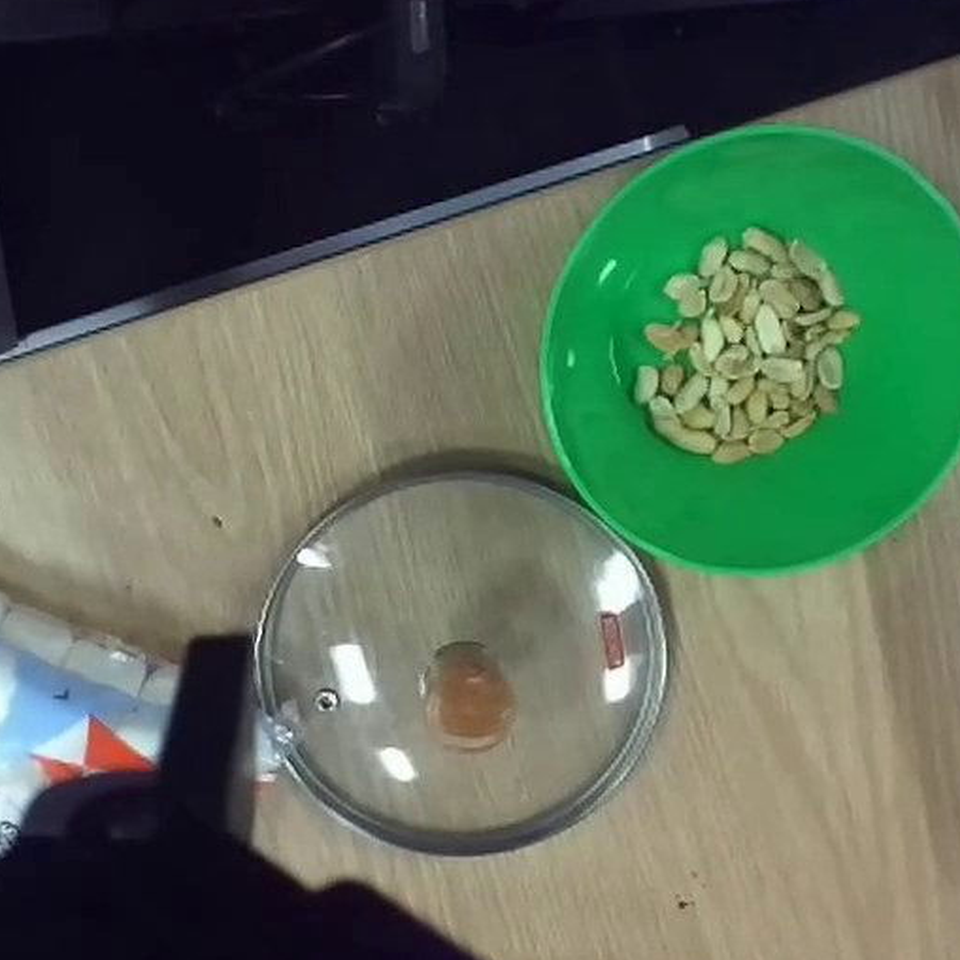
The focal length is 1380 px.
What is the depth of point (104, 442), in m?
0.563
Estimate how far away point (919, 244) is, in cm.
48.8
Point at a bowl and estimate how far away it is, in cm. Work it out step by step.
Position in the image: (781, 512)
Endpoints: (766, 127), (766, 574)
Size in pixels = 574 - 127 = 447 px
Actual size ≈ 15.7 cm
Distance from the camera = focal length * actual size / size in pixels = 1380 * 15.7 / 447 = 48.5 cm
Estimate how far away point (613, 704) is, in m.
0.597
